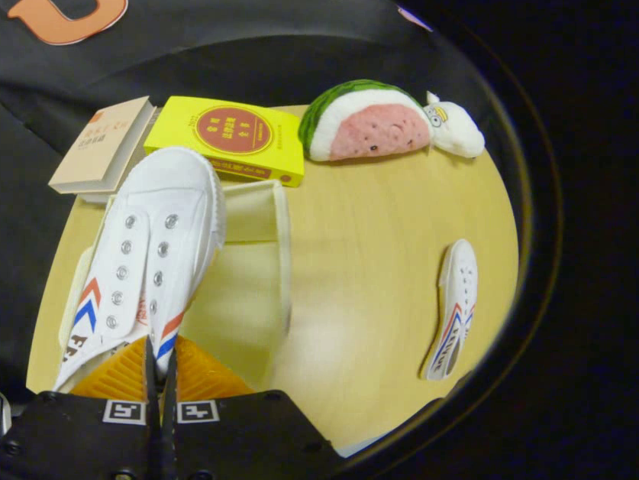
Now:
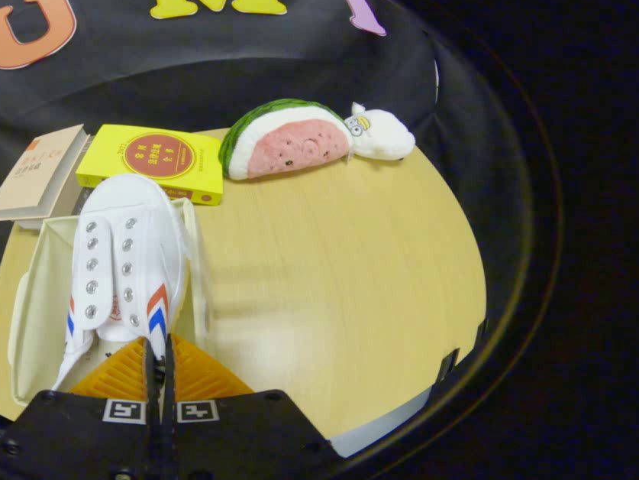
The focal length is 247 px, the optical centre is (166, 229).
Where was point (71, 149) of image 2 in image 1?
[137, 121]
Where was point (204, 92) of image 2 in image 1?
[277, 65]
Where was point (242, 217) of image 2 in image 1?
[322, 203]
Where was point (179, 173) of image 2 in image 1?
[256, 150]
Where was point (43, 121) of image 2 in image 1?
[106, 93]
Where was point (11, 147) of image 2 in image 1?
[73, 120]
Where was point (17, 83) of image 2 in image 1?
[73, 58]
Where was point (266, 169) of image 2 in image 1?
[350, 152]
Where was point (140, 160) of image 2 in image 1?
[213, 134]
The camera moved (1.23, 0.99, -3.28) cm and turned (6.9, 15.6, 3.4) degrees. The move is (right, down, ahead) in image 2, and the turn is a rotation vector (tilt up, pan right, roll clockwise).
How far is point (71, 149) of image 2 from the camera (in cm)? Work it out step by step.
Match in image 1: (137, 121)
Lens distortion: too large to triangulate
Depth by eye ≈ 47.6 cm
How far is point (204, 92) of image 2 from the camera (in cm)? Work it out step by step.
Match in image 1: (277, 65)
Lens distortion: too large to triangulate
Depth by eye ≈ 53.2 cm
